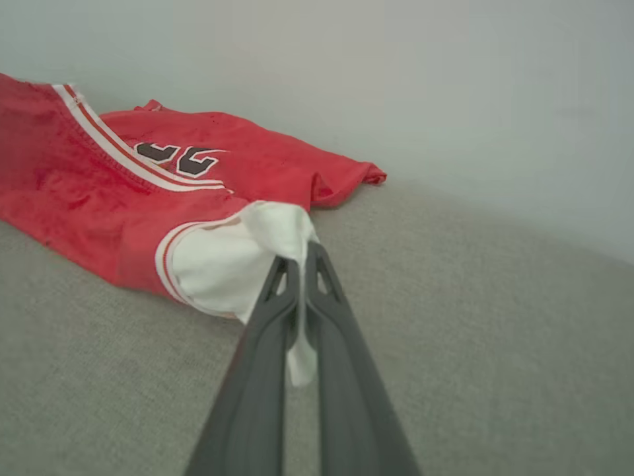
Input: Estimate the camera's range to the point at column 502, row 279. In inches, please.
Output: About 10.4 inches.
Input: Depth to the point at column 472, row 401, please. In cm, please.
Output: About 19.2 centimeters.
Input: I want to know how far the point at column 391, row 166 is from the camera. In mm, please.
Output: About 481 millimeters.
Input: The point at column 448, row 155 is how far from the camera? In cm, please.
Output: About 44.0 centimeters.
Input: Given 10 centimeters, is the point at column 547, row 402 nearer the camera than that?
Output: No.
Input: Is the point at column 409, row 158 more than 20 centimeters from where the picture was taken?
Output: Yes.
